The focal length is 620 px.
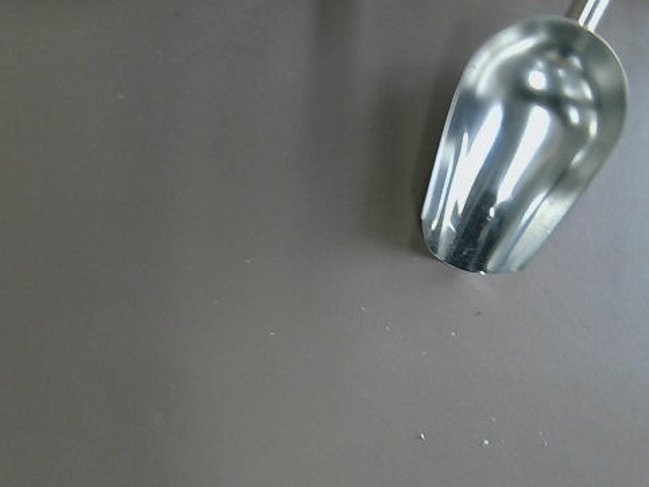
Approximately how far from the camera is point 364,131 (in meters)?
0.373

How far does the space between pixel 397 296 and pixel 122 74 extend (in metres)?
0.200

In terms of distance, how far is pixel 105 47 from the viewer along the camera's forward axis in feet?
1.181

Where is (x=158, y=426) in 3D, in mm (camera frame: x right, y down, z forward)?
(-91, 101, 343)

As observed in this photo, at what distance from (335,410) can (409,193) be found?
135mm

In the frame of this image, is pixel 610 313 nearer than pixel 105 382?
No

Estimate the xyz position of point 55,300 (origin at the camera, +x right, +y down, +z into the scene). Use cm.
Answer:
(-14.5, 3.1, 34.4)

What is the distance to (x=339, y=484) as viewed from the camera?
35.1 centimetres

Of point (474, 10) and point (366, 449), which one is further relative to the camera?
point (474, 10)

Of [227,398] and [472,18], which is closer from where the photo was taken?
[227,398]

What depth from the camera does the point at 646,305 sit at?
15.07 inches

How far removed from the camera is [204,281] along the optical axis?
1.159ft

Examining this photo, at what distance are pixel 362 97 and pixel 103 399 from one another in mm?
225

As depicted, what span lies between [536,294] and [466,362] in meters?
0.061

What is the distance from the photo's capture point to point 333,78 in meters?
0.373

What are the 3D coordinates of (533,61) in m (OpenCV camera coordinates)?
(0.118, -0.103, 0.352)

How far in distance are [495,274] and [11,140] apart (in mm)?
284

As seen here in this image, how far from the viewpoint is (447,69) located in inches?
15.05

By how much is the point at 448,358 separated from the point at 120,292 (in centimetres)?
19.1

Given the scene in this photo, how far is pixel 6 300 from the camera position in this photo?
0.341 meters

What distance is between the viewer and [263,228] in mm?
360
